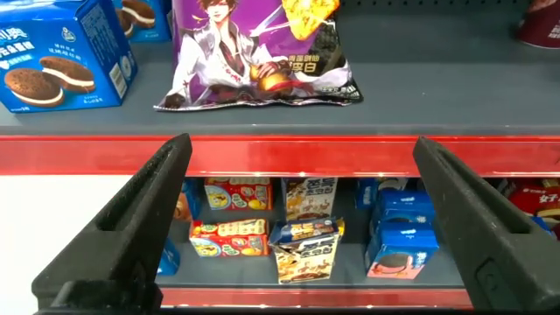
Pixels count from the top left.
**In the actual world, the spot at (202, 212) is how far from the spot at (256, 213)? Answer in a sentence.**
The straight-line distance between the spot at (202, 212) and the spot at (256, 213) is 12.1 centimetres.

**In the actual world, the spot at (10, 175) is how far from the spot at (3, 148)? Answer in a sentence.**
The straight-line distance between the spot at (10, 175) and the spot at (3, 148) is 2.9 centimetres.

**In the actual world, the spot at (479, 63) is how far from the spot at (327, 228)? Answer in a sentence.**
The straight-line distance between the spot at (479, 63) and the spot at (327, 228) is 30.7 centimetres.

**Give me the depth of the spot at (479, 63). Answer in a sentence.**
In camera coordinates, the spot at (479, 63) has a depth of 35.0 centimetres.

**Is the spot at (256, 213) less than 40 centimetres out from the lens?**
no

**Along the viewing direction, how far away is the spot at (327, 228)? Answer in a sentence.**
The z-distance from the camera to the spot at (327, 228) is 46.3 centimetres.

**I want to know how far the spot at (53, 34) is from the camera. Answer in a sentence.**
The spot at (53, 34) is at a depth of 23.0 centimetres.

